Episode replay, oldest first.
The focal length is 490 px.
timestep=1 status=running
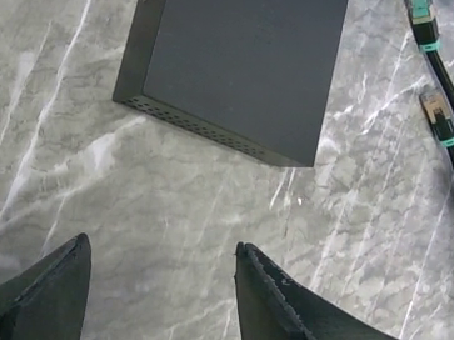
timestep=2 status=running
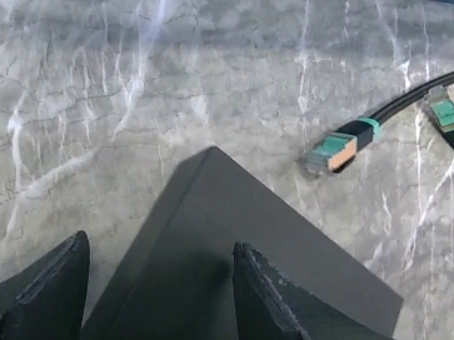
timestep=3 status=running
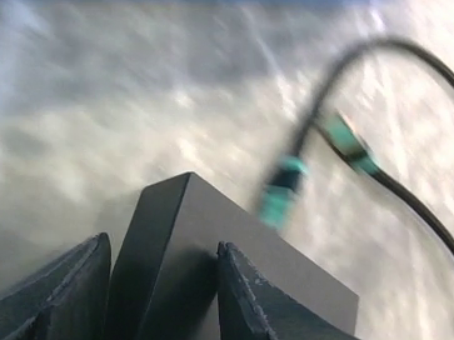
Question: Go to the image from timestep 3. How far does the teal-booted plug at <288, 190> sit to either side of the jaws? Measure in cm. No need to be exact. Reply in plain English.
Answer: I need to move sideways to line up with the teal-booted plug at <288, 190>, and the move is 5 centimetres to the right.

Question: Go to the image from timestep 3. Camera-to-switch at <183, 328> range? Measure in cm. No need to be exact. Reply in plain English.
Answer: The photo places the switch at <183, 328> at a depth of 14 centimetres.

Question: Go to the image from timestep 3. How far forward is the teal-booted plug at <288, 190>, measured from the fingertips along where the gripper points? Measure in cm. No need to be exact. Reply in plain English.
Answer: Measured along the approach axis, the fingertips are short of the teal-booted plug at <288, 190> by 5 centimetres.

